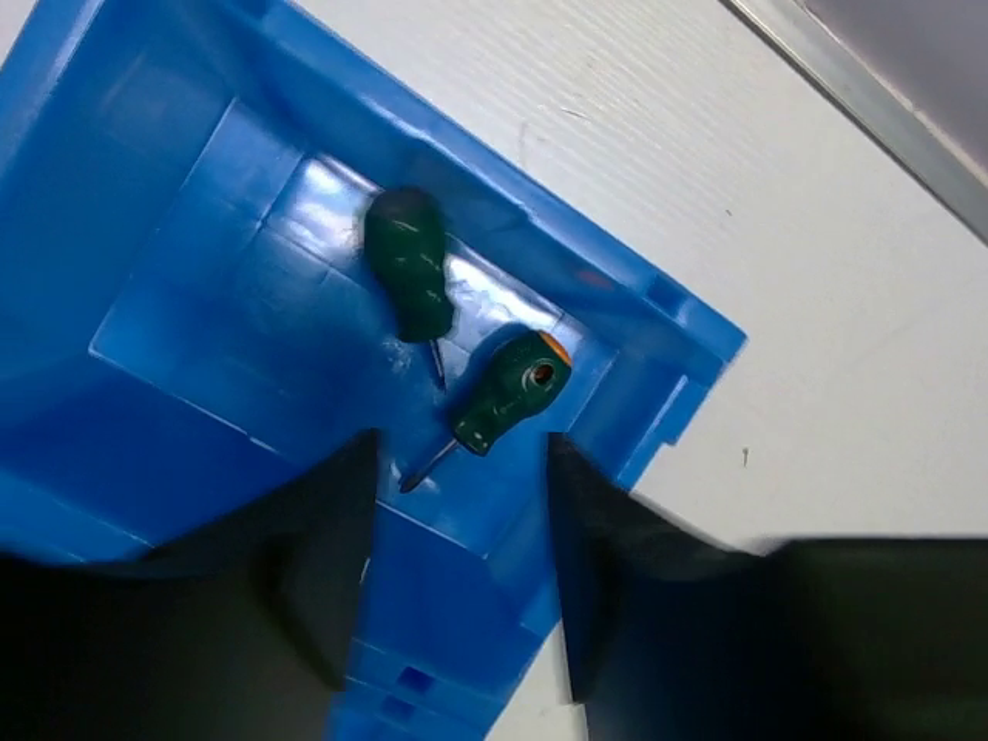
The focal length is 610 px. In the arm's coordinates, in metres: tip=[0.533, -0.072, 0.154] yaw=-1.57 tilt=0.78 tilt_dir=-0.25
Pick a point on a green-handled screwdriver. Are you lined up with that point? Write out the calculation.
Green-handled screwdriver: pixel (530, 369)
Going straight down, the gripper lands at: (404, 374)
Offset right in the picture ~ 0.051 m
Offset up in the picture ~ 0.005 m
Picture right, in the arm's axes = (cos(yaw), sin(yaw)) = (cos(-1.57), sin(-1.57)) = (0.001, -1.000)
Picture up, in the arm's axes = (-sin(yaw), cos(yaw)) = (1.000, 0.001)
Move = offset right * picture right + offset up * picture up = 0.051 * (0.001, -1.000) + 0.005 * (1.000, 0.001) = (0.005, -0.051) m
Goal = tip + move = (0.533, -0.072) + (0.005, -0.051) = (0.538, -0.123) m
Length of the move = sqrt(0.005**2 + (-0.051)**2) = 0.051 m
Lined up (within 0.02 m)? 0.051 >= 0.02, so no
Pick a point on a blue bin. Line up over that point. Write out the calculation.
Blue bin: pixel (196, 324)
Going straight down, the gripper lands at: (404, 374)
Offset right in the picture ~ -0.089 m
Offset up in the picture ~ 0.024 m
Picture right, in the arm's axes = (cos(yaw), sin(yaw)) = (cos(-1.57), sin(-1.57)) = (0.001, -1.000)
Picture up, in the arm's axes = (-sin(yaw), cos(yaw)) = (1.000, 0.001)
Move = offset right * picture right + offset up * picture up = -0.089 * (0.001, -1.000) + 0.024 * (1.000, 0.001) = (0.024, 0.089) m
Goal = tip + move = (0.533, -0.072) + (0.024, 0.089) = (0.557, 0.017) m
Length of the move = sqrt(0.024**2 + 0.089**2) = 0.092 m
Already lined up (within 0.02 m)? 0.092 >= 0.02, so no
